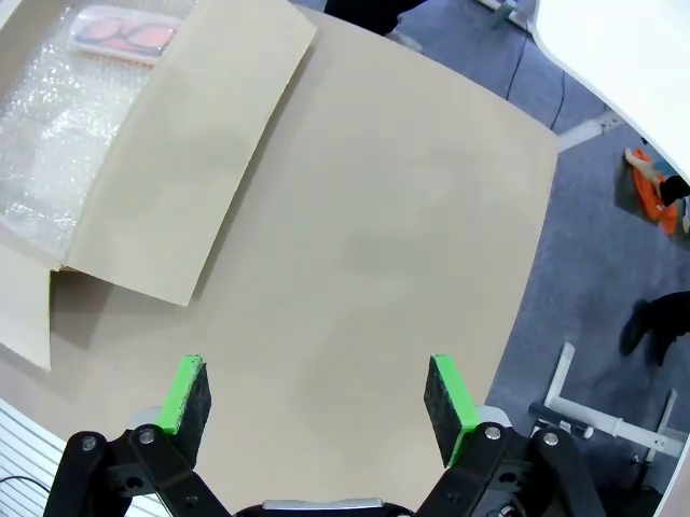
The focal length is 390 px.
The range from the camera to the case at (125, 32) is 0.342 m.
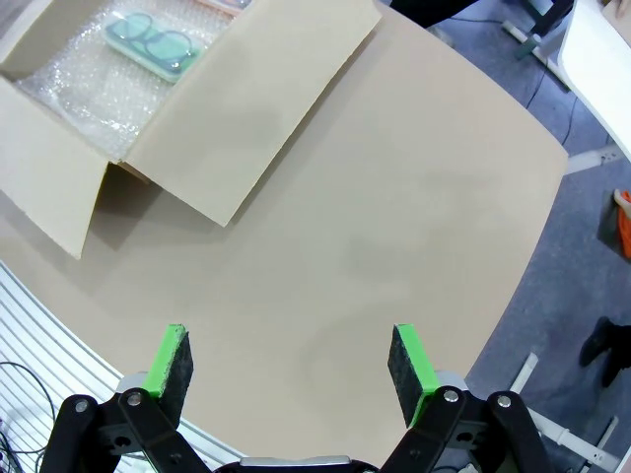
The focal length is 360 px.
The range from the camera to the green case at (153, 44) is 0.349 m.
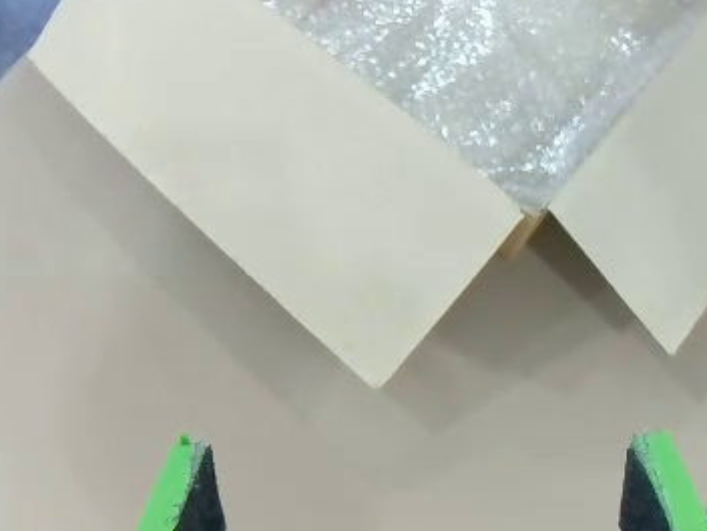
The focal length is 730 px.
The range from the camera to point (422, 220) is 0.381 m.
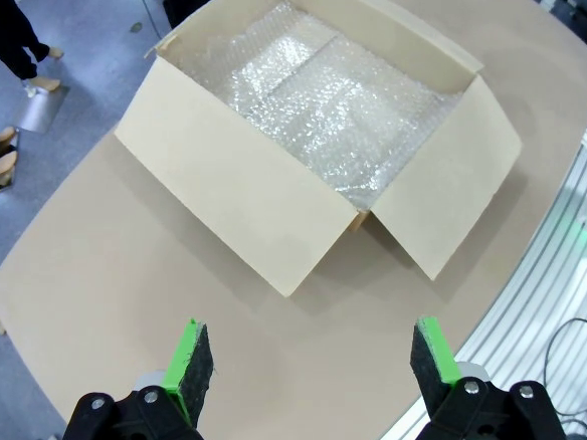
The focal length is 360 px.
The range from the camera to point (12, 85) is 1.821 m.
